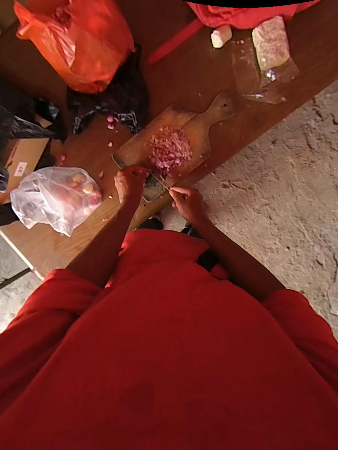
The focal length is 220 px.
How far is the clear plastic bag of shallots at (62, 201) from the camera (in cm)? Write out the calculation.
Endpoints: (10, 200), (101, 200)
Physical size: about 22.1 cm
Apparent size = 101 - 10 = 91 px
Depth = focal length * physical size / apparent size = 220 * 22.1 / 91 = 53.4 cm
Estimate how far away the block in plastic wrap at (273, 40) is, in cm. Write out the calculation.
Endpoints: (265, 21), (277, 67)
Physical size: about 11.9 cm
Apparent size = sqrt((277 - 265)^2 + (67 - 21)^2) = 48 px
Depth = focal length * physical size / apparent size = 220 * 11.9 / 48 = 54.5 cm
